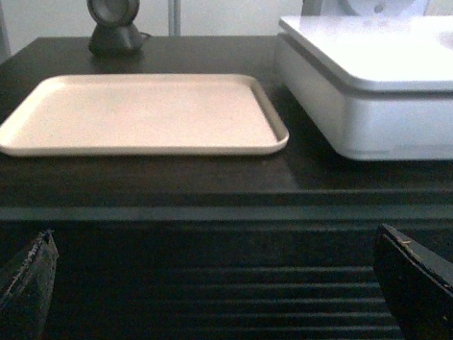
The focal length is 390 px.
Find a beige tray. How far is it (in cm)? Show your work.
Location: (78, 113)
Edges: (9, 115), (276, 113)
Size in the image = sqrt((276 - 9)**2 + (115 - 113)**2) = 267 px
Real size ~ 30.6 cm
Distance from the camera = focal length * real size / size in the image = 390 * 30.6 / 267 = 44.7 cm
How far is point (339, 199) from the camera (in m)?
0.326
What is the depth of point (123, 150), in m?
0.379
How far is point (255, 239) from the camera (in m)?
0.342
